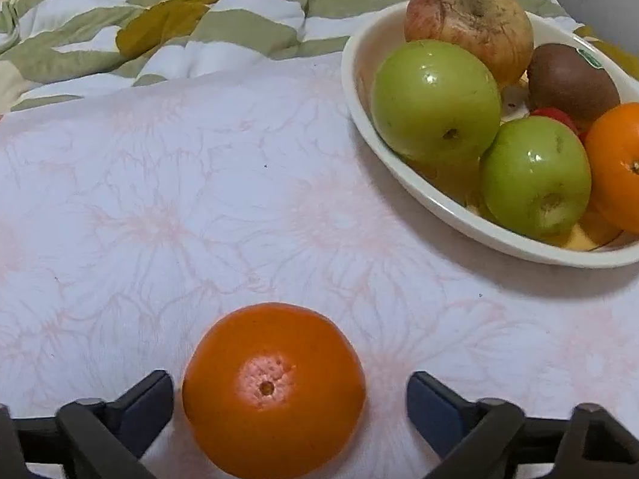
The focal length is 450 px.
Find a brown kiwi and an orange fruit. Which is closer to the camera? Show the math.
Brown kiwi: pixel (567, 82), depth: about 19.9 cm
Orange fruit: pixel (272, 394), depth: about 12.5 cm
Depths: 12.5 < 19.9
Closer to the camera: orange fruit
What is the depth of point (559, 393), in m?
0.162
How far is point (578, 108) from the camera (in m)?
0.203
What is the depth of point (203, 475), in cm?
15.7
